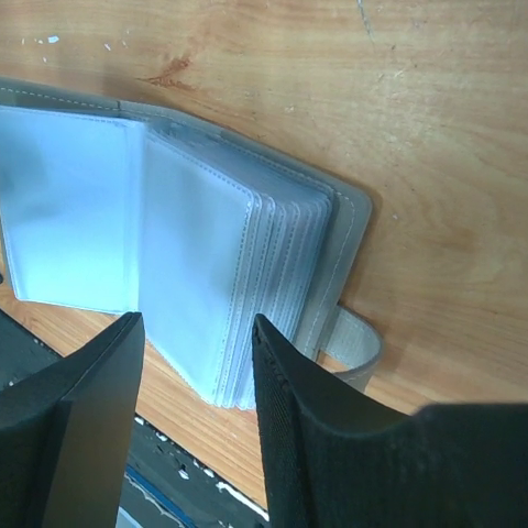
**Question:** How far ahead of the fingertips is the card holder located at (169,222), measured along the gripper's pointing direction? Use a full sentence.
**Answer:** Along the tool axis, the card holder located at (169,222) sits beyond the tool tip by 4.0 cm.

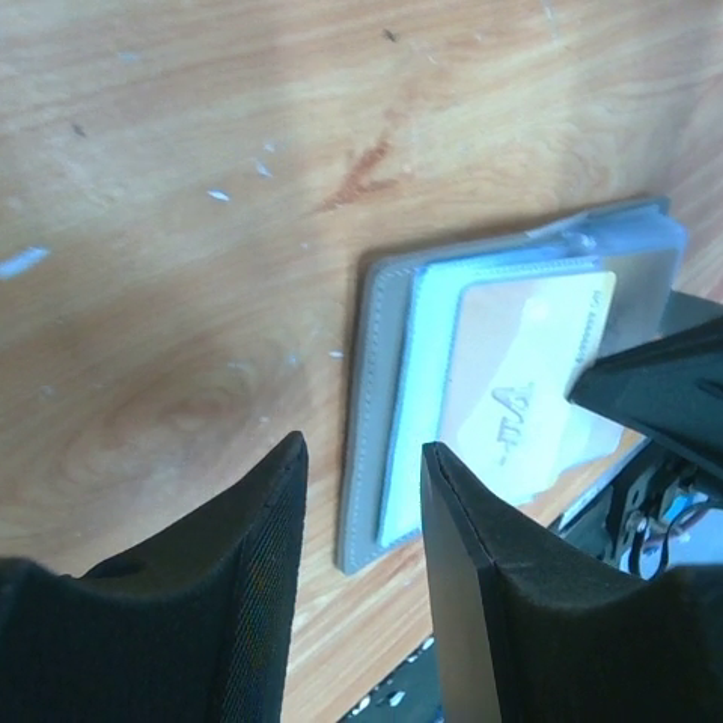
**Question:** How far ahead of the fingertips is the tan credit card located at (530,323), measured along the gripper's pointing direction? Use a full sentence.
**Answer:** Along the tool axis, the tan credit card located at (530,323) sits beyond the tool tip by 5.2 cm.

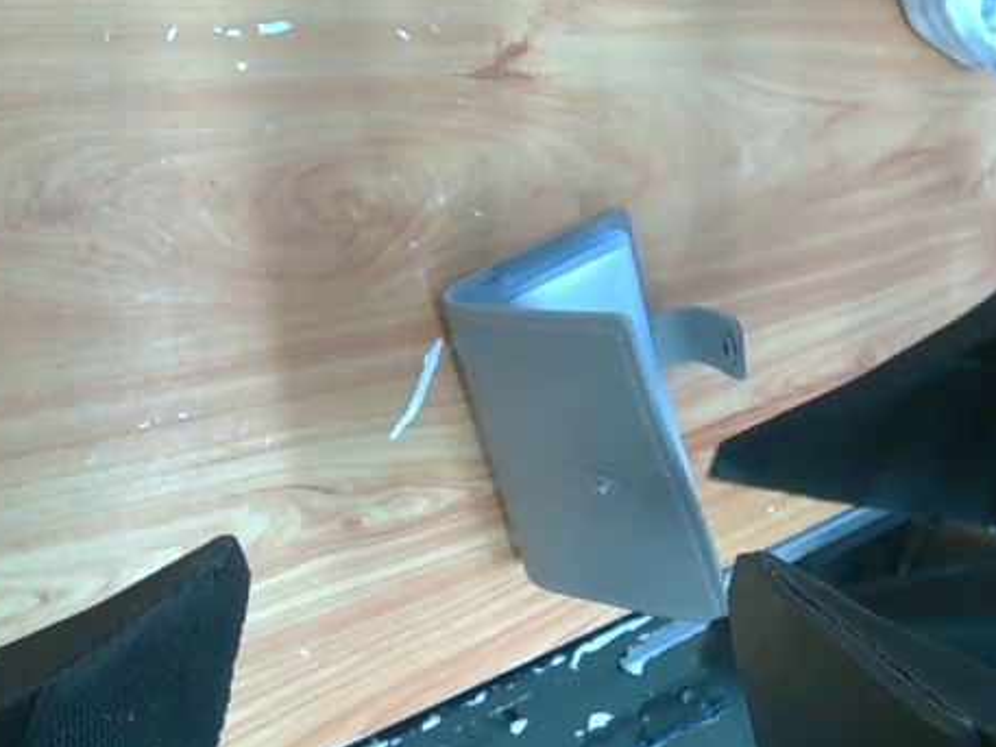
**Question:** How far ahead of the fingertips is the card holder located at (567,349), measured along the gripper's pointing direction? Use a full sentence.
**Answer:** Along the tool axis, the card holder located at (567,349) sits beyond the tool tip by 10.5 cm.

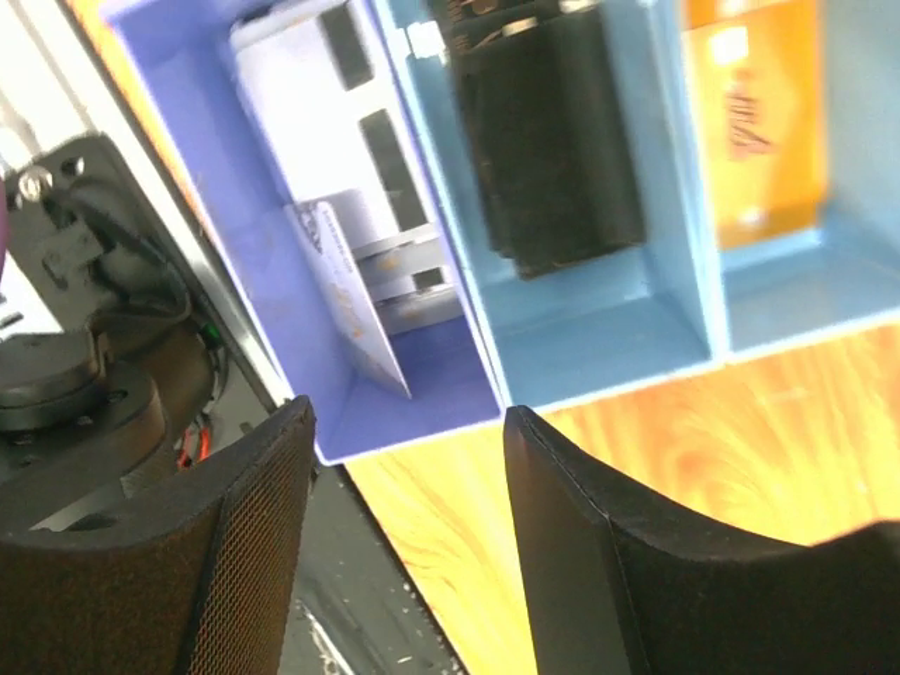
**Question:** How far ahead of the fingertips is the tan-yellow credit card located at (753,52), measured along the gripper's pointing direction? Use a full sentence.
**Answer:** Along the tool axis, the tan-yellow credit card located at (753,52) sits beyond the tool tip by 14.5 cm.

